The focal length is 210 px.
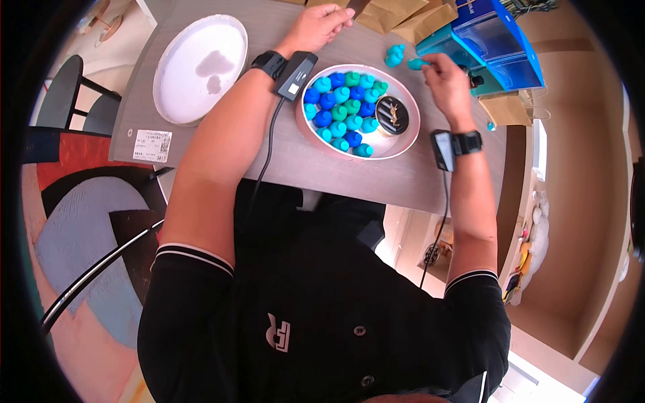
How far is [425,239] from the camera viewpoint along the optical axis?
109.4cm

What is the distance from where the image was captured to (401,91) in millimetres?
306

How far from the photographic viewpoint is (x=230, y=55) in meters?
0.24

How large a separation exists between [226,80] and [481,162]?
435 millimetres

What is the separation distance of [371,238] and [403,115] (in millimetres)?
305

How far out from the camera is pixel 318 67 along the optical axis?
28.9cm

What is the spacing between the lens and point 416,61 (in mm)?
288

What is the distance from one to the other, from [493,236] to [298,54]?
0.41m

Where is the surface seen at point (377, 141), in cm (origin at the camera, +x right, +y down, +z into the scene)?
(8.1, -12.5, 36.0)

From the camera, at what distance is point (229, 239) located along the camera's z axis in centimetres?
21.3

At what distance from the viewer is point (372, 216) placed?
520mm

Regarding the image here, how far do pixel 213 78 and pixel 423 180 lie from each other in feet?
1.45

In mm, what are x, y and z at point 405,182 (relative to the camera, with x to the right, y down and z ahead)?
(145, -53, 392)

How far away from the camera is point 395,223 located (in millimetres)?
1209

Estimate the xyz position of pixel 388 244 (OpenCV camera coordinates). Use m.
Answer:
(0.341, 0.217, 1.230)

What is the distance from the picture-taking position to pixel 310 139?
31.6 centimetres

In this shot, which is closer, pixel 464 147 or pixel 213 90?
pixel 213 90

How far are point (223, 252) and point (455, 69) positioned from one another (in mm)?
410

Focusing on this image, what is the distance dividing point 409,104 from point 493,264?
0.31 m
